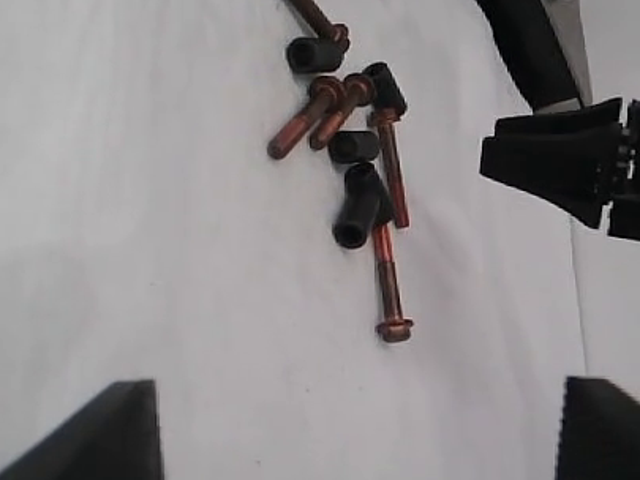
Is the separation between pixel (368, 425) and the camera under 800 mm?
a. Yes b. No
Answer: a
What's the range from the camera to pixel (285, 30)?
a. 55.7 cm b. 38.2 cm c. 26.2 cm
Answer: b
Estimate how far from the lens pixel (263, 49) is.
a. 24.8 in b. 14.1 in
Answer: b
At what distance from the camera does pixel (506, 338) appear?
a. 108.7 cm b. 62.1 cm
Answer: b
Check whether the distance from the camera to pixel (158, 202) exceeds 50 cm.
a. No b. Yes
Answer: a
